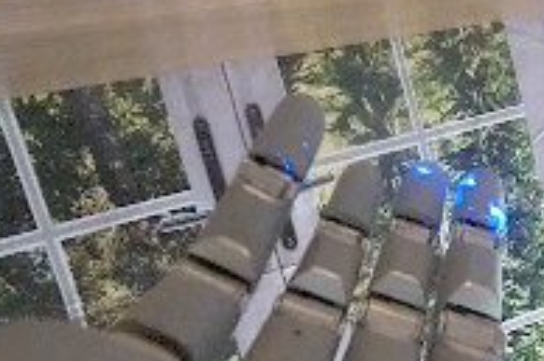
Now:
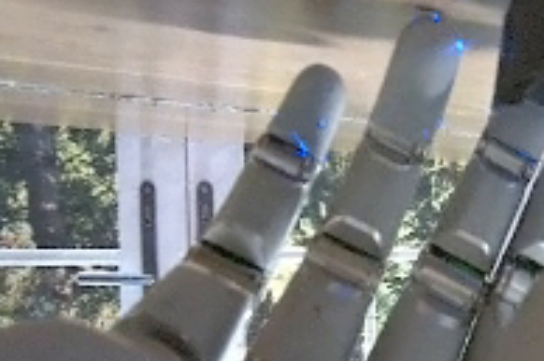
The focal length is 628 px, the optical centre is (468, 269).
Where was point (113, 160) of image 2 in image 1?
[162, 106]
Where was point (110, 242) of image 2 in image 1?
[181, 184]
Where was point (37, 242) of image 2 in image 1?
[115, 201]
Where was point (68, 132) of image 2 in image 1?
[114, 89]
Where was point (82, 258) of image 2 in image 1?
[160, 206]
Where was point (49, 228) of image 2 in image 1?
[122, 185]
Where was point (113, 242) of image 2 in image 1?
[184, 183]
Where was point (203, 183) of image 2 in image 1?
[250, 106]
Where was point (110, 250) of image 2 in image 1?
[183, 192]
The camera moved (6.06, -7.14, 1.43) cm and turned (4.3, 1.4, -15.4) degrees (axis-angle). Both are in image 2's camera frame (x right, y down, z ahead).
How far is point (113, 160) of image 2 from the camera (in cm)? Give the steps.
Same point in image 1: (162, 106)
Lens distortion: small, but non-square pixels can throw off triangulation
Estimated depth ≈ 52.2 cm
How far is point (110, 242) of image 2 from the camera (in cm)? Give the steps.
Same point in image 1: (181, 184)
Lens distortion: small, but non-square pixels can throw off triangulation
Estimated depth ≈ 52.7 cm
